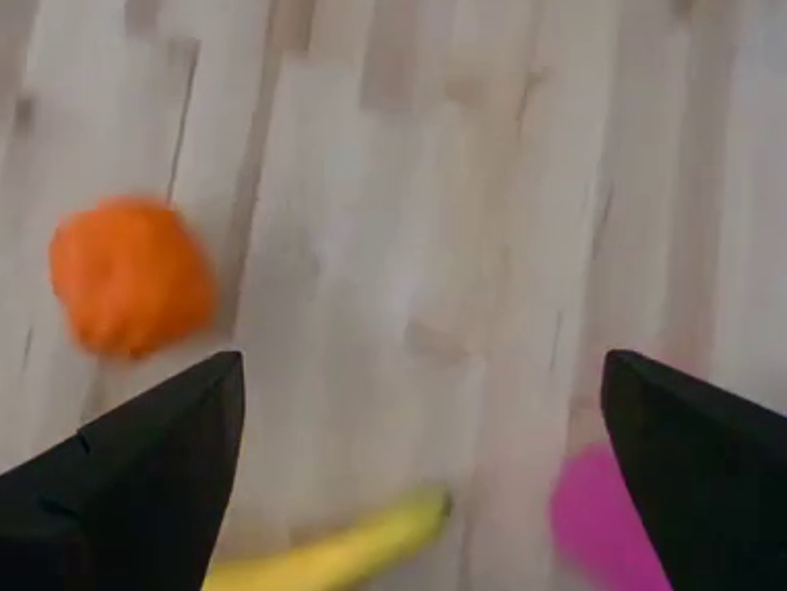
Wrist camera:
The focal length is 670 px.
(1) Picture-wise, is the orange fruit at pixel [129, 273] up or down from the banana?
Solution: Up.
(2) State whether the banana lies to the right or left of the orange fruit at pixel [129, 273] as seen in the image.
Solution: Right.
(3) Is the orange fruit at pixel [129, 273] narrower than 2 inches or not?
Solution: No.
